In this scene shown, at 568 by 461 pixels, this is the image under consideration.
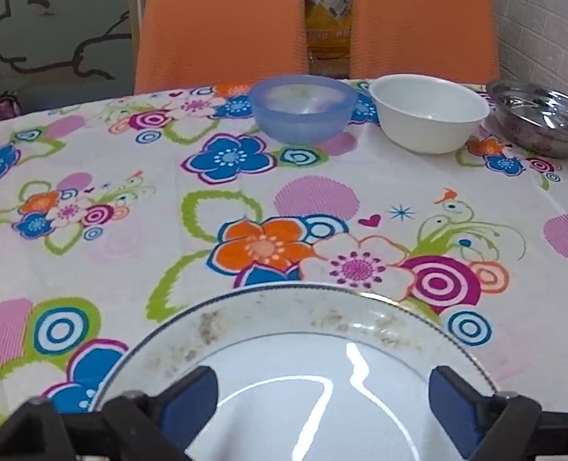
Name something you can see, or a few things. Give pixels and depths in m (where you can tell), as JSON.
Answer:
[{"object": "white bowl", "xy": [428, 118]}, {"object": "blue plastic bowl", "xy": [303, 108]}, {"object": "white plate", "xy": [269, 335], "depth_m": 0.199}, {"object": "steel bowl", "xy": [545, 115], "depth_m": 0.434}]

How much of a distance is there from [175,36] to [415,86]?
2.073ft

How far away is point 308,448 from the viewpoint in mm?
168

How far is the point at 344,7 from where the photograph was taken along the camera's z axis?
1192mm

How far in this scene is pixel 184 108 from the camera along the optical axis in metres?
0.48

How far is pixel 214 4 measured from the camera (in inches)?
33.11

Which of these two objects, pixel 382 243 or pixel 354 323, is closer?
pixel 354 323

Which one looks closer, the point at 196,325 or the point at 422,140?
the point at 196,325

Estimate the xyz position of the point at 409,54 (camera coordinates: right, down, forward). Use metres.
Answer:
(0.276, -0.409, 0.919)

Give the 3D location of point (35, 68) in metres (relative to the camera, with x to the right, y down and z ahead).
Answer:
(-0.919, -0.597, 1.330)

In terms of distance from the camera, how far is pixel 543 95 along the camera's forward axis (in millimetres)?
440

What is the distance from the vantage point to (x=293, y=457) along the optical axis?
166 mm

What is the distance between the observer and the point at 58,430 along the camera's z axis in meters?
0.08

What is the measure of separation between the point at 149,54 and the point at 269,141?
616mm

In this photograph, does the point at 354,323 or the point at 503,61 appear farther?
the point at 503,61

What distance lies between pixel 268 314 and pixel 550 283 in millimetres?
201

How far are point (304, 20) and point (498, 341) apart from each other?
0.82m

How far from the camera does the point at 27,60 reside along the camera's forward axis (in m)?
1.31
